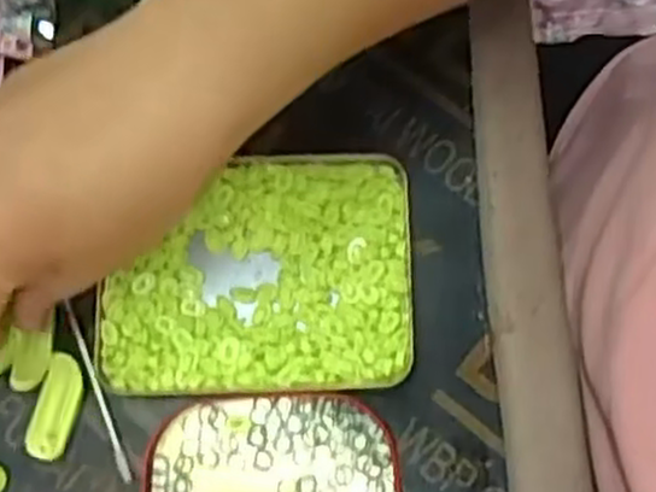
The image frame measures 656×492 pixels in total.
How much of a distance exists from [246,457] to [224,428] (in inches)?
0.57

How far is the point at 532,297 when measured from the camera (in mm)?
372

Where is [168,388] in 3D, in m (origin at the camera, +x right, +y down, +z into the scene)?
(-0.063, 0.057, 0.362)

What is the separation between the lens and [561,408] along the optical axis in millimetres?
361

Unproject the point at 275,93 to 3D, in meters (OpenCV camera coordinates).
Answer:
(-0.018, -0.052, 0.310)

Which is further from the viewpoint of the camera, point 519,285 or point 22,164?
point 519,285

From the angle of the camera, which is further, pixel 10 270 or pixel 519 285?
pixel 519 285

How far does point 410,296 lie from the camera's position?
14.58 inches

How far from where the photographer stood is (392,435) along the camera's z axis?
36.4 cm

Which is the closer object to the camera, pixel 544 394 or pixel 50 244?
pixel 50 244

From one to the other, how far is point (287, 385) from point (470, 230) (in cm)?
10.2

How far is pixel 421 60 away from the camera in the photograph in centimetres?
40.6

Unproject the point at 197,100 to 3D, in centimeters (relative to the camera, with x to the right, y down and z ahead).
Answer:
(-4.3, -4.7, 29.8)

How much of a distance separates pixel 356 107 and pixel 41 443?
0.191 metres

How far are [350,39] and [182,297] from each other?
130 mm

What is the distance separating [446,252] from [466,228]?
0.013 m

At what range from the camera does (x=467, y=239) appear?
15.23 inches

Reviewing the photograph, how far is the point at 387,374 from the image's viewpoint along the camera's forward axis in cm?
36.1

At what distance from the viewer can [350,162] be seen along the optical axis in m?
0.386

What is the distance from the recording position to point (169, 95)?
0.965 feet

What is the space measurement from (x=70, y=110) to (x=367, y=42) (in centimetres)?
10.5
